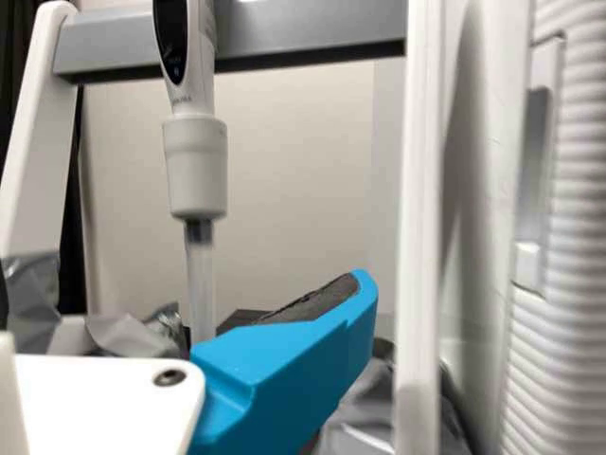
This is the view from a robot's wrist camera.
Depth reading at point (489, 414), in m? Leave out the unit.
0.226

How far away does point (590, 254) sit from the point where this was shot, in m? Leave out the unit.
0.164

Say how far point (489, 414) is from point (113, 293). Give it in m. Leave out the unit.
1.087

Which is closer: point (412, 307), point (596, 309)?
point (596, 309)

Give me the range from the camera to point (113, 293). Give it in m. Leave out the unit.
1.122

